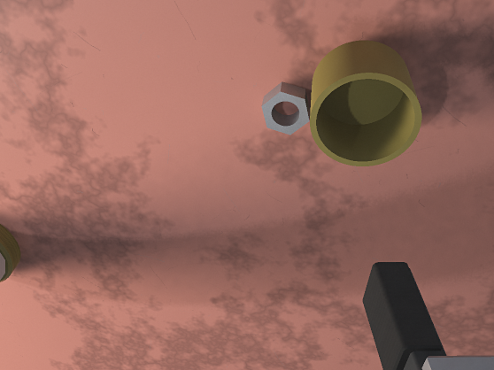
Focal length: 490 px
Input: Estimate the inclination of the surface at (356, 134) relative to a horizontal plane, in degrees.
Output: 90 deg
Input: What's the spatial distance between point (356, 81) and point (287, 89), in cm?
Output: 4.9 centimeters
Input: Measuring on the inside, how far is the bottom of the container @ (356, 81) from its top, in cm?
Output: 4.9 centimeters
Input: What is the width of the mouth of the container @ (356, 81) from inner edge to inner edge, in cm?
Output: 6.0 centimeters
